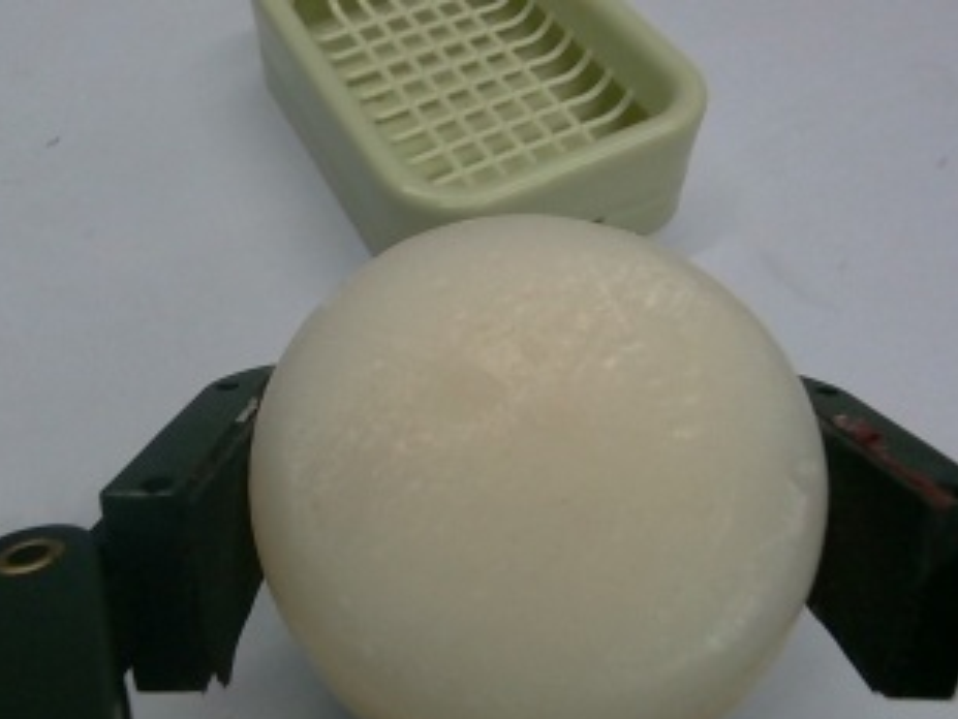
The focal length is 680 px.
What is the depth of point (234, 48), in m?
0.218
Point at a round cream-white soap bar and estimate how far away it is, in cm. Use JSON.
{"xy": [537, 457], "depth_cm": 6.6}
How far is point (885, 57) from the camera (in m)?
0.219
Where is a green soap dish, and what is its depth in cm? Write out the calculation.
Location: (475, 106)
Endpoints: (296, 125), (696, 125)
Size in pixels = 696 - 296 = 400 px
Physical size ≈ 10.4 cm
Depth = focal length × physical size / size in pixels = 680 × 10.4 / 400 = 17.7 cm
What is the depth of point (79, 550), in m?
0.065
